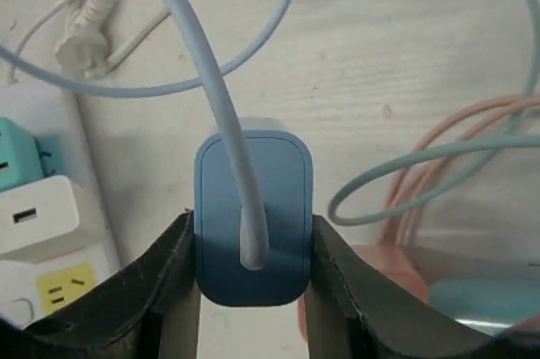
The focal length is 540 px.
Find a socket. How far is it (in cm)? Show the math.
Pixel: (38, 107)
Edge pixels: (0, 88), (50, 272)
Size in pixels = √((50 - 0)² + (272 - 88)²) = 191 px
Real size ≈ 12.0 cm
Depth = focal length × real size / size in pixels = 540 × 12.0 / 191 = 33.9 cm
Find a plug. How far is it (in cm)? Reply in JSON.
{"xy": [45, 220], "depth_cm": 26.6}
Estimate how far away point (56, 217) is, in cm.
26.6
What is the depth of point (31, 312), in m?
0.310
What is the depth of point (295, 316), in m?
0.079
